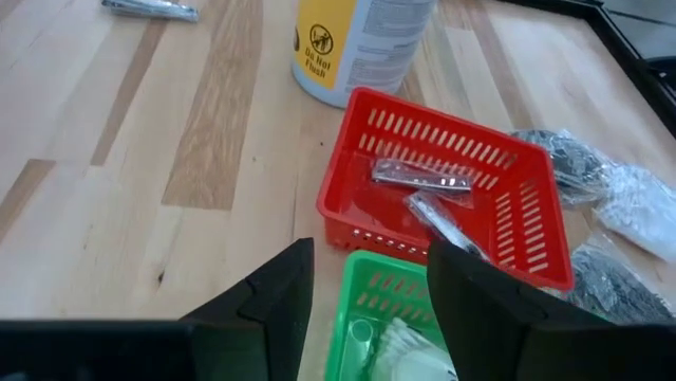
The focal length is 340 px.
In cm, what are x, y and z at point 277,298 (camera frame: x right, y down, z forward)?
(-1.2, 2.1, 6.6)

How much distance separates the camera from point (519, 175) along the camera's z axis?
0.865 ft

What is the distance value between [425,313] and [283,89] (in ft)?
0.73

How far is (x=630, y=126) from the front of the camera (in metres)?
0.40

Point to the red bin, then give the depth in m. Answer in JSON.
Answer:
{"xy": [349, 206], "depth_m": 0.254}

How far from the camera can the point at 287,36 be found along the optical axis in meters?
0.36

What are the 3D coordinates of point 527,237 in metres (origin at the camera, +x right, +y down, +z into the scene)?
(0.130, 0.031, 0.233)

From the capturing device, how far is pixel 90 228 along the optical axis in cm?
20.9

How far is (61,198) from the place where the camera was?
0.707 ft

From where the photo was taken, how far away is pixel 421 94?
0.35 m

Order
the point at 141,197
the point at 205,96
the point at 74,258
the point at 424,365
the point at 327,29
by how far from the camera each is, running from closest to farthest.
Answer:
the point at 424,365
the point at 74,258
the point at 141,197
the point at 327,29
the point at 205,96

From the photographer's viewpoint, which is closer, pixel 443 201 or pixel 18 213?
pixel 18 213

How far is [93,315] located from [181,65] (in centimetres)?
21.5

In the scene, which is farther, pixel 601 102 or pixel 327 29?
pixel 601 102

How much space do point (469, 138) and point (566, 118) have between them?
0.685 feet

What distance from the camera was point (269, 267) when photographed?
82 mm

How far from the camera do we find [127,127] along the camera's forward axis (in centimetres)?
25.5

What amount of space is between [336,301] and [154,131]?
7.22 inches
